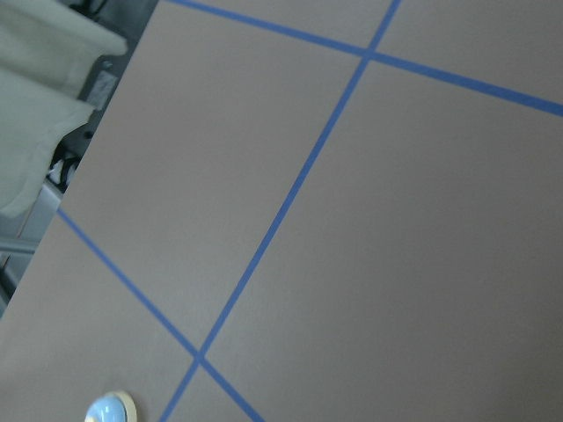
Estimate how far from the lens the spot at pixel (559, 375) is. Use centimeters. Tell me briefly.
Maybe 28.9 centimeters.
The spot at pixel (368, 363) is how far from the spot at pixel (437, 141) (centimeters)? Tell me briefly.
roughly 21.2 centimeters
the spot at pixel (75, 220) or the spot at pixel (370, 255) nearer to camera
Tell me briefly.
Looks like the spot at pixel (370, 255).
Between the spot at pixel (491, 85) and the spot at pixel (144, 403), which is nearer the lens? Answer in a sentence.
The spot at pixel (491, 85) is closer to the camera.
